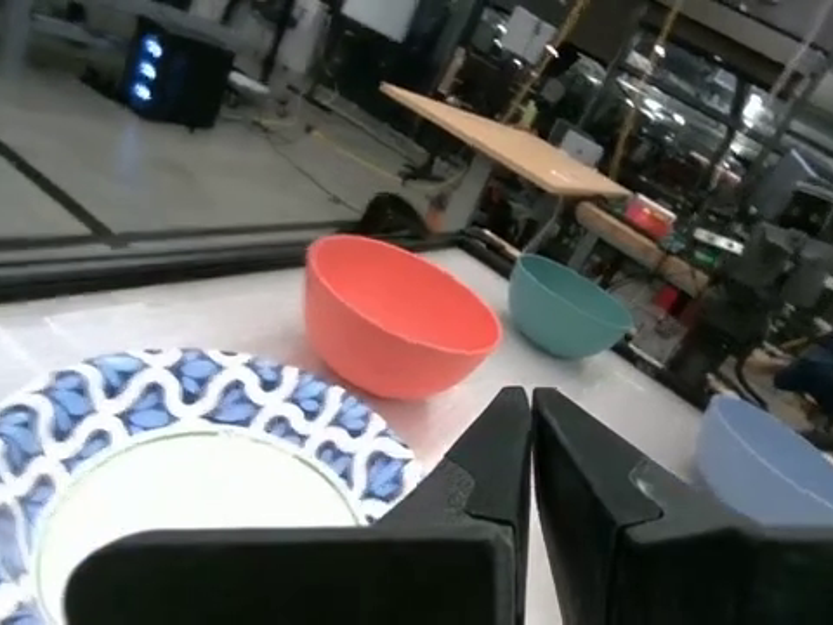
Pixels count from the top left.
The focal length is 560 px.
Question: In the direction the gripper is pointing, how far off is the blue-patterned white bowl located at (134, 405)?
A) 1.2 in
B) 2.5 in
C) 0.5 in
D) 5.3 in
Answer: D

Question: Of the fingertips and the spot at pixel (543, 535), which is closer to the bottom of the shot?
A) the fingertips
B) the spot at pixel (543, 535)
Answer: B

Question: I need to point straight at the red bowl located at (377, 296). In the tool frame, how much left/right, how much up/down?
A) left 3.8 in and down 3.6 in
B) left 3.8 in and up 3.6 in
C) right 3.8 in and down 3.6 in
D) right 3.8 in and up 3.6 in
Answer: A

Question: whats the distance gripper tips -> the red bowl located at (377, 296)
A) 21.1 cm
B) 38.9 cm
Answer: B

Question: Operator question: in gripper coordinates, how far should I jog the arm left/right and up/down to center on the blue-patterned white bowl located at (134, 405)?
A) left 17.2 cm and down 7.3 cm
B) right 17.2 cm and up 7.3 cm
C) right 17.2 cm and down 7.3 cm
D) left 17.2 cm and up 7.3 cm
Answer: A

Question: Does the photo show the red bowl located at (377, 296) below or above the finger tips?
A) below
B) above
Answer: B

